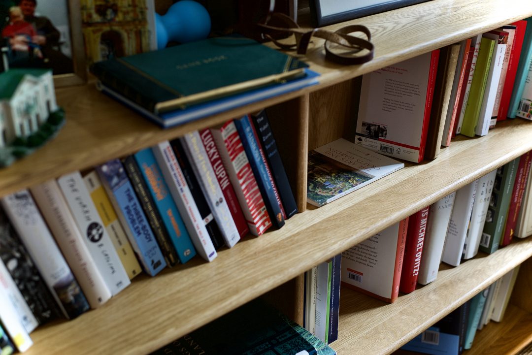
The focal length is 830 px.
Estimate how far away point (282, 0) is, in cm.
133.3
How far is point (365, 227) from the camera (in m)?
1.412
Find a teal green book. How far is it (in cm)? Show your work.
Location: (197, 72)
Edge pixels: (101, 80), (307, 64)
Size in pixels = √((307 − 101)² + (80 − 64)²) = 207 px
True size ≈ 29.3 cm
Depth = focal length × true size ÷ size in pixels = 830 × 29.3 ÷ 207 = 117.5 cm
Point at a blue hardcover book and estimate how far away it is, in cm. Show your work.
Location: (131, 216)
Edge pixels: (107, 162), (158, 273)
Size in pixels = √((158 − 107)² + (273 − 162)²) = 122 px
True size ≈ 18.0 cm
Depth = focal length × true size ÷ size in pixels = 830 × 18.0 ÷ 122 = 122.5 cm
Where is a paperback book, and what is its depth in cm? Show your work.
Location: (344, 170)
Edge pixels: (307, 180), (402, 162)
Size in pixels = √((402 − 307)² + (180 − 162)²) = 97 px
True size ≈ 18.1 cm
Depth = focal length × true size ÷ size in pixels = 830 × 18.1 ÷ 97 = 154.9 cm
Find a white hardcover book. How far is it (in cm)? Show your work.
Location: (71, 242)
Edge pixels: (41, 183), (102, 304)
Size in pixels = √((102 − 41)² + (304 − 183)²) = 136 px
True size ≈ 18.8 cm
Depth = focal length × true size ÷ size in pixels = 830 × 18.8 ÷ 136 = 114.7 cm
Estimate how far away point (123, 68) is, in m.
1.185
